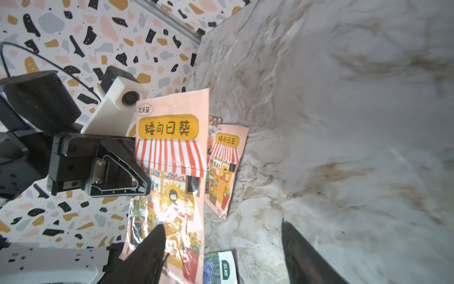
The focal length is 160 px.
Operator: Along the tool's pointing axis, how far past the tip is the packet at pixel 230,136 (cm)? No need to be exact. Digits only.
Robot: 24
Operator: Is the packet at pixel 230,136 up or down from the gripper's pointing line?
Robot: down
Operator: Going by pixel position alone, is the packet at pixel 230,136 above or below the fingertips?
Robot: above
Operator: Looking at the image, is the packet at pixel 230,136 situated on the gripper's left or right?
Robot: right
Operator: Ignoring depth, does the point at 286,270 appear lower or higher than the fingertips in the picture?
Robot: lower
